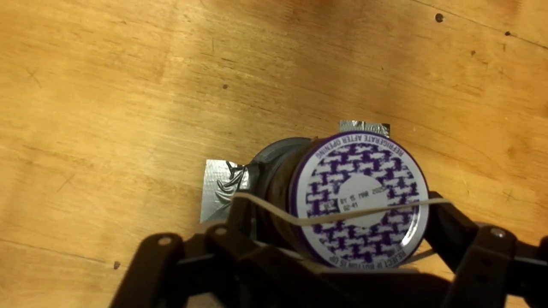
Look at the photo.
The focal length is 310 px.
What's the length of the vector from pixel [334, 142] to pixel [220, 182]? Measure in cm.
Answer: 14.7
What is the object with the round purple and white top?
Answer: It is a jar with a printed lid.
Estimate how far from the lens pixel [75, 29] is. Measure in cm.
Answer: 26.0
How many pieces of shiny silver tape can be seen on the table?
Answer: Two pieces
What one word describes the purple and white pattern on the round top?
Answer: Woven
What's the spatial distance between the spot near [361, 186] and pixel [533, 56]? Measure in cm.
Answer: 31.9
